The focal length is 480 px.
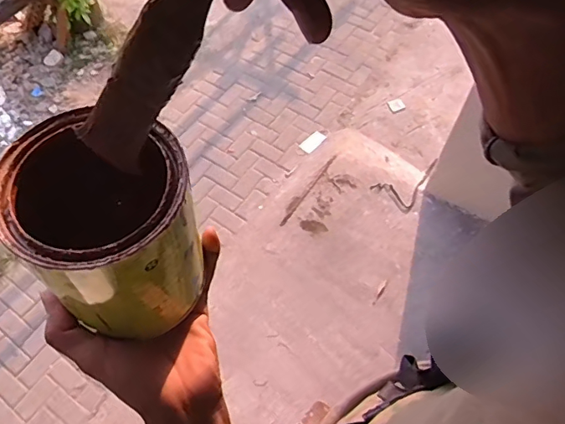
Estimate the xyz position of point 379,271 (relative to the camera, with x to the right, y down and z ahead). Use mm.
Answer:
(486, 301, 2467)

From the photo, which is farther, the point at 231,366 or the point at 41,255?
the point at 231,366

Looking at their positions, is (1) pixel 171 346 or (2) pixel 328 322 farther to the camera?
(2) pixel 328 322

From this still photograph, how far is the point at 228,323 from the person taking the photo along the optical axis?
7.621ft

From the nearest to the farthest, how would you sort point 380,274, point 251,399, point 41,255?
1. point 41,255
2. point 251,399
3. point 380,274

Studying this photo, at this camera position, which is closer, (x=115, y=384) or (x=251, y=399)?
(x=115, y=384)

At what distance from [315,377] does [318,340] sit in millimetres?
165

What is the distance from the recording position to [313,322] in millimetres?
2321

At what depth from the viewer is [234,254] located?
2578 millimetres

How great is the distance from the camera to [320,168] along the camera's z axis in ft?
9.288

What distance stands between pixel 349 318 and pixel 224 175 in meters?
1.140

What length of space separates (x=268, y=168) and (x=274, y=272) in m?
0.713

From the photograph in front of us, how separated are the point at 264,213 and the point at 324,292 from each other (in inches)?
22.98

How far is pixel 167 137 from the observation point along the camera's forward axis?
0.270 metres

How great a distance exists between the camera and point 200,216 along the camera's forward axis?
2.728m

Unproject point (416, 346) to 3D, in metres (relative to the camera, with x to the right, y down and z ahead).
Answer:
(0.607, 0.611, 2.243)

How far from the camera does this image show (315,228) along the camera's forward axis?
2621 mm

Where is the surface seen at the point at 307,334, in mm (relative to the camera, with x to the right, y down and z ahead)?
(118, 582, 2298)

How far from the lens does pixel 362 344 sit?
2.255m

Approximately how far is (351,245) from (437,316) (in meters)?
0.542

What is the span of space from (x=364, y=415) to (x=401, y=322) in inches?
72.87

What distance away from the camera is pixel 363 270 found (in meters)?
2.484

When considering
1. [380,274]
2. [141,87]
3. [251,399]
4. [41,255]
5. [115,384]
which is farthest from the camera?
[380,274]
